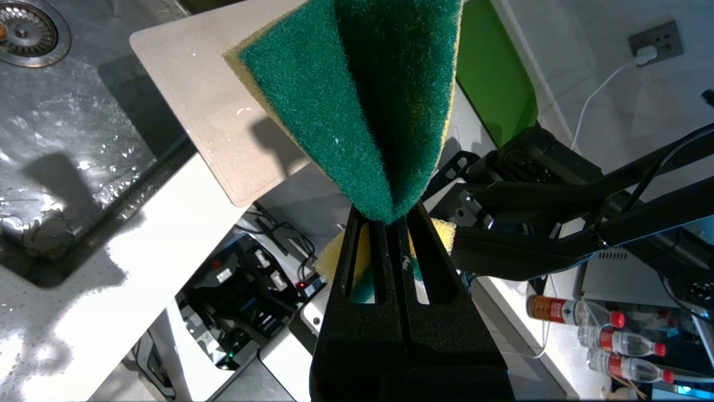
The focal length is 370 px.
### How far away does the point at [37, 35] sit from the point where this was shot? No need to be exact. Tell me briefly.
Roughly 561 mm.

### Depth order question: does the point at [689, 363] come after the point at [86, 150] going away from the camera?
Yes.

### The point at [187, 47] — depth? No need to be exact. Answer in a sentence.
I'd estimate 487 mm.

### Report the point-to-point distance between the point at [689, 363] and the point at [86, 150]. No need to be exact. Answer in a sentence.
I get 1557 mm.

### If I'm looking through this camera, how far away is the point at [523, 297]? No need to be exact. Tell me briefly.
Depth: 948 mm.

